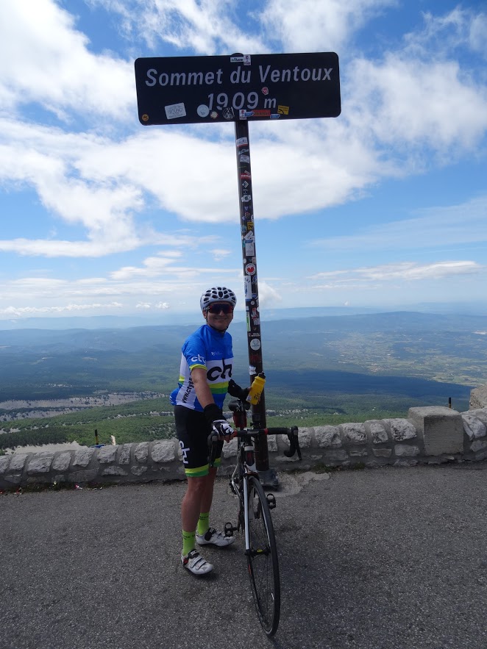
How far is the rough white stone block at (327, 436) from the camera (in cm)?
497.7
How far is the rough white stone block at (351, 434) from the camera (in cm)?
498.0
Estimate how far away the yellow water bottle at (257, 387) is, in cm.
292.8
